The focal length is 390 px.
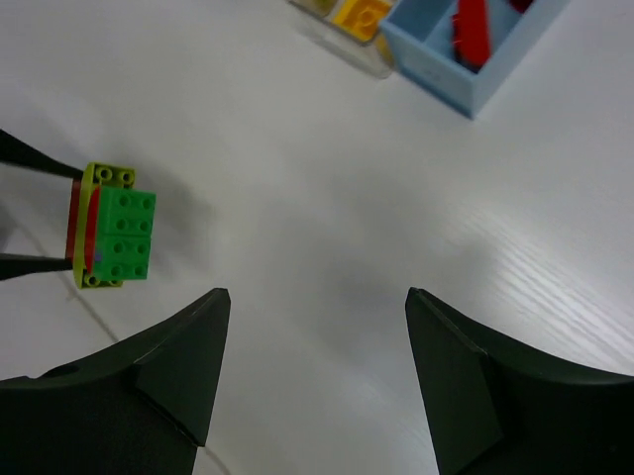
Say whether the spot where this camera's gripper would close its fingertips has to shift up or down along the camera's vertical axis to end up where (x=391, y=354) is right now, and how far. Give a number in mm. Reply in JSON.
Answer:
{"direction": "down", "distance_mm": 68}

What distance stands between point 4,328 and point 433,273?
509mm

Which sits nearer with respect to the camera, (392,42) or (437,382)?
(437,382)

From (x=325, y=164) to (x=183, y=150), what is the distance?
6.03 inches

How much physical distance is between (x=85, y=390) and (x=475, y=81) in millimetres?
240

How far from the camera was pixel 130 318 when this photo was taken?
1.331ft

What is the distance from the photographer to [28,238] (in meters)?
0.463

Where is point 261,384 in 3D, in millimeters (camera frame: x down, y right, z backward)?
(129, -57, -351)

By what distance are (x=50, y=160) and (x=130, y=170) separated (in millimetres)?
51

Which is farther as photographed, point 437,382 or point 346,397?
point 346,397

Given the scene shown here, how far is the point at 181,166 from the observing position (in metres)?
0.389

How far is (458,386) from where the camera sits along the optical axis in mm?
95

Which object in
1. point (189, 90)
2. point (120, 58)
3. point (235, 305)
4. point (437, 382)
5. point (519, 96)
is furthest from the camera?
point (120, 58)

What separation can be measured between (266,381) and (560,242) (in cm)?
26.2

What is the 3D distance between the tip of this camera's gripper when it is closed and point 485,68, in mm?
175

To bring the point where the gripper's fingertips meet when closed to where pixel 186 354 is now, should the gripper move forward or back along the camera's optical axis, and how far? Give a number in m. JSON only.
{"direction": "back", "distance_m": 0.046}

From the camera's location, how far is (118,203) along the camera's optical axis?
260 mm

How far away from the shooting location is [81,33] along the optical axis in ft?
1.458

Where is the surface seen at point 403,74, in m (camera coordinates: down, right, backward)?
(-0.135, 0.064, -0.313)

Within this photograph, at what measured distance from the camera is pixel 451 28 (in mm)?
297

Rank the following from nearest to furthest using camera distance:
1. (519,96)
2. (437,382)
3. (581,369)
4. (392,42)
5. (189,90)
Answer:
1. (581,369)
2. (437,382)
3. (392,42)
4. (519,96)
5. (189,90)

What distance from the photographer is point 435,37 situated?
0.301 meters

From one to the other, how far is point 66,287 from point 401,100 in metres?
0.410

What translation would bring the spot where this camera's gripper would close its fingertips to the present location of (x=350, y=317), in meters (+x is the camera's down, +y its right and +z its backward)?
(0.041, 0.024, -0.175)

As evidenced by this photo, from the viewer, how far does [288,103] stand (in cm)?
34.9

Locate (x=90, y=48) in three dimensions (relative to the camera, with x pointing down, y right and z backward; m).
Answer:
(-0.221, -0.266, -0.439)
